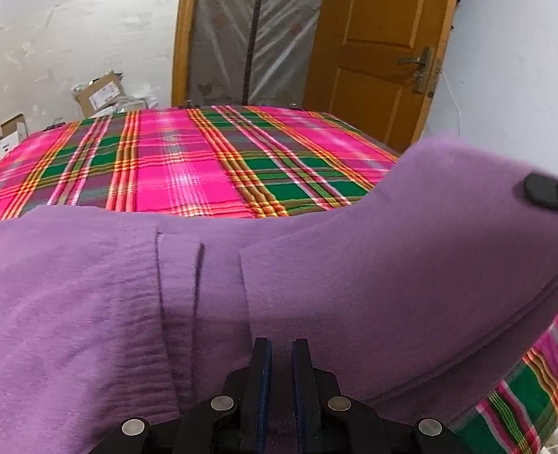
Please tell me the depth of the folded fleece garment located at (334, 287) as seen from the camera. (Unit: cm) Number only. 15
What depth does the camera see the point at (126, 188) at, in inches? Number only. 10
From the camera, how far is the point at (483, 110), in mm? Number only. 784
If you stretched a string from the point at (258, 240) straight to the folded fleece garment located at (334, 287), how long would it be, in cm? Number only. 6
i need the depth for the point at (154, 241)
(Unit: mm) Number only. 160
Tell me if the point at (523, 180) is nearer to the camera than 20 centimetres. Yes
